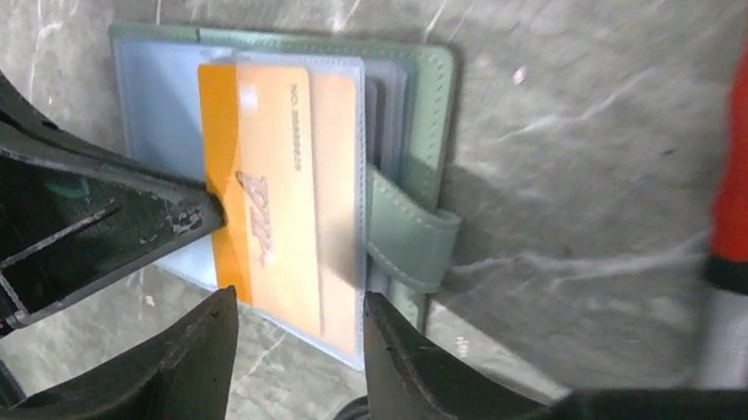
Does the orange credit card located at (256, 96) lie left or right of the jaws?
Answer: Left.
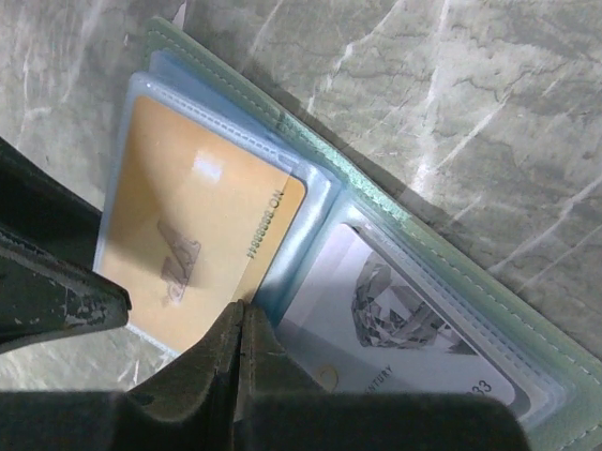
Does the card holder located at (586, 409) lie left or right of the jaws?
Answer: Right.
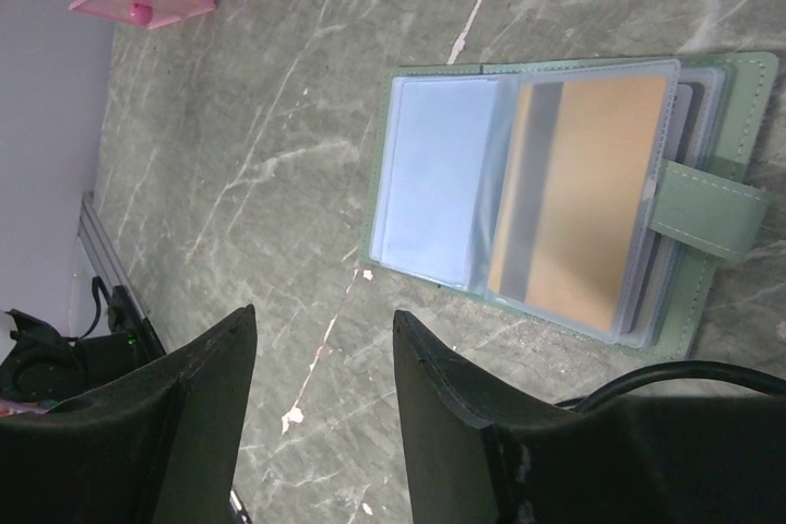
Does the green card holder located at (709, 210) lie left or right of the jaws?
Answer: Right.
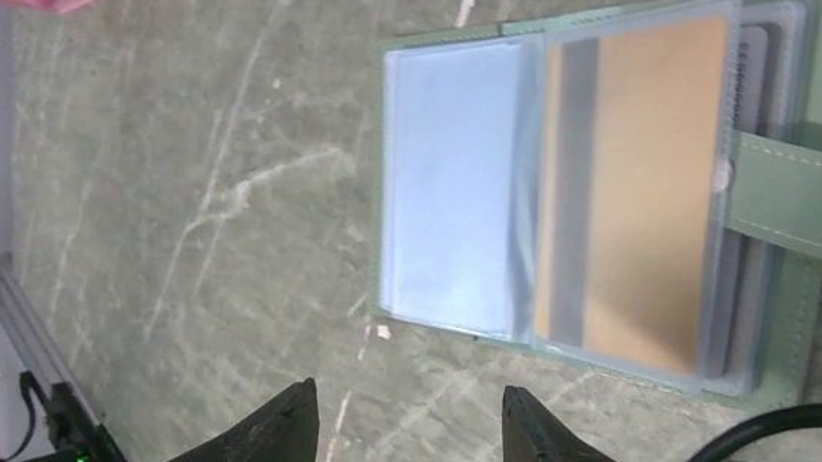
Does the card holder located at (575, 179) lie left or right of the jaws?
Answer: Right.
